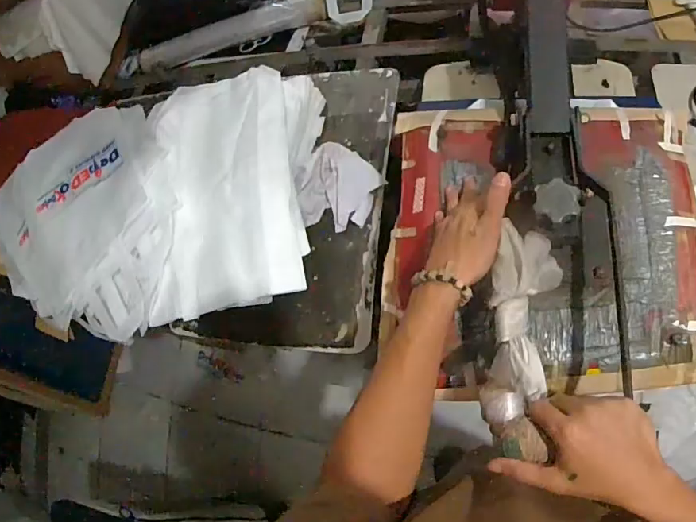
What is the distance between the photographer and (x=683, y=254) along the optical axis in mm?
488

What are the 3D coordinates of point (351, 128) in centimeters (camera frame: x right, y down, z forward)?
(0.2, -24.1, 88.5)

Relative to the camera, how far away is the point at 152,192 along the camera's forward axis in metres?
0.79

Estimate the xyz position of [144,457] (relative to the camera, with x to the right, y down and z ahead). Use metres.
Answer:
(-0.814, 0.731, 1.621)

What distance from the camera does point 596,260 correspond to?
0.51 m

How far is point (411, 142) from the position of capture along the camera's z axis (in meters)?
0.65

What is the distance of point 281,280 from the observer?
2.349ft

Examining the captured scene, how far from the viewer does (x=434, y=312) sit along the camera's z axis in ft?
1.50

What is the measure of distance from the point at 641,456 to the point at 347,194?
607 mm

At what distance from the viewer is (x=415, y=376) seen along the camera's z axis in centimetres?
44.5

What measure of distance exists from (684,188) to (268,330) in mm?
697

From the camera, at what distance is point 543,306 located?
523 millimetres

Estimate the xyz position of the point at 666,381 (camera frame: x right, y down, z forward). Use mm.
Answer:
(348, 154, 464)

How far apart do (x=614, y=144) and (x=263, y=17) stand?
803 millimetres

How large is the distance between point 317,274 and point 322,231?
0.241 ft

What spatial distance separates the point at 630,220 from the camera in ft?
1.68
